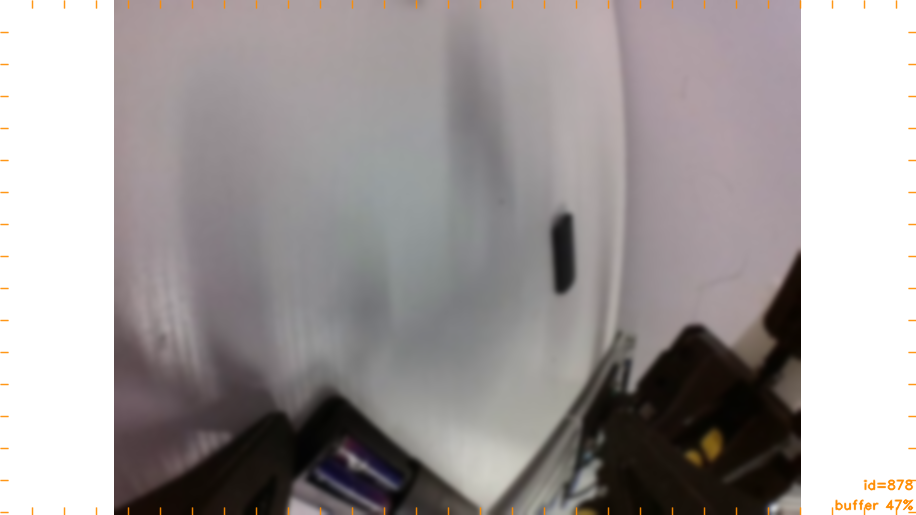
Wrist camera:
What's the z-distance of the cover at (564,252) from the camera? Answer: 27.5 cm.
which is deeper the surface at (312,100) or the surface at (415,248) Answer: The surface at (415,248).
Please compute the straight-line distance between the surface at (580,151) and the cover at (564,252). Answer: 10.5 cm.
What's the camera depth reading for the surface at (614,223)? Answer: 47.3 cm.
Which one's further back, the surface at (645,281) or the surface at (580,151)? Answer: The surface at (645,281).
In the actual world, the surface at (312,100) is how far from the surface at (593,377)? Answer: 48.4 cm.
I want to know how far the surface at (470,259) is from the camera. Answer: 17.3 cm.
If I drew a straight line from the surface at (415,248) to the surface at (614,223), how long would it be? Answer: 41.4 cm.
